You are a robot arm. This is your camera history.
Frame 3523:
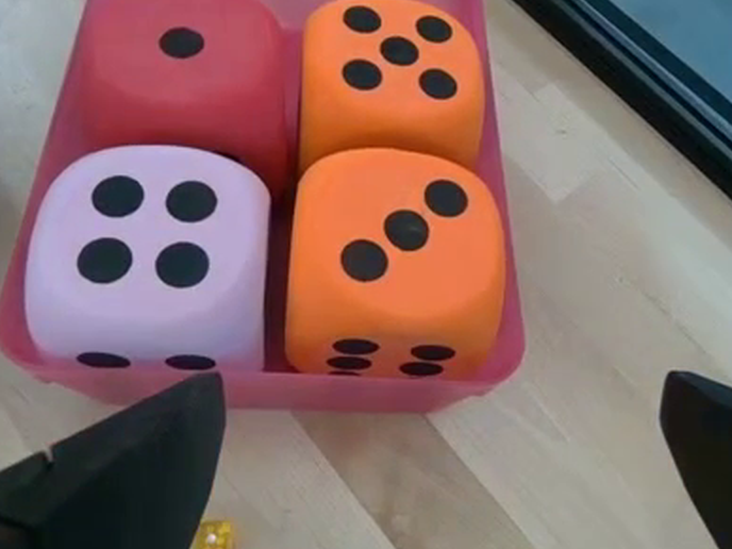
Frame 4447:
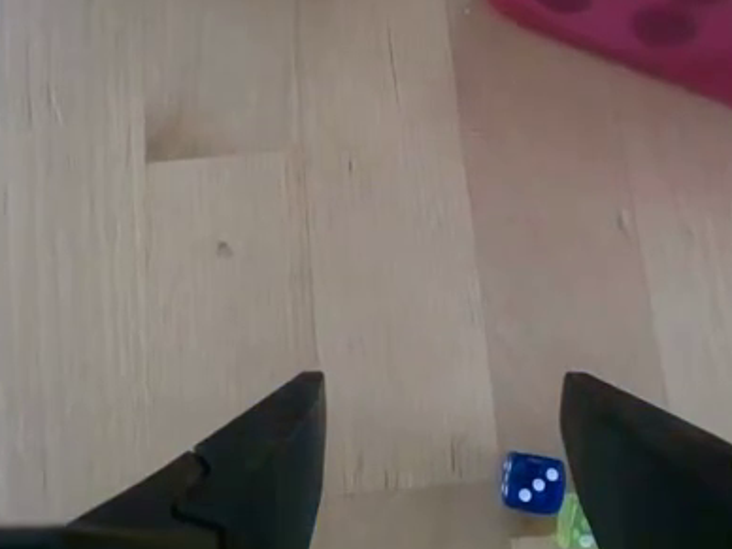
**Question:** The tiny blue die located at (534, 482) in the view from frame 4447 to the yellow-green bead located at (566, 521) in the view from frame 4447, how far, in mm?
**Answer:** 15 millimetres

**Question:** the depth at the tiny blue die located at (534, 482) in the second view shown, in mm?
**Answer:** 147 millimetres

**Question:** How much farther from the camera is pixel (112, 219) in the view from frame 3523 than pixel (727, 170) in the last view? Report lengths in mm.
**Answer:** 39 millimetres

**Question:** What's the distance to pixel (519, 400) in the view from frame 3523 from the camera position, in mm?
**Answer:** 290 millimetres

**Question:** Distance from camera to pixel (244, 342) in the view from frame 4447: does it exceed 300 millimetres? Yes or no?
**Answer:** No

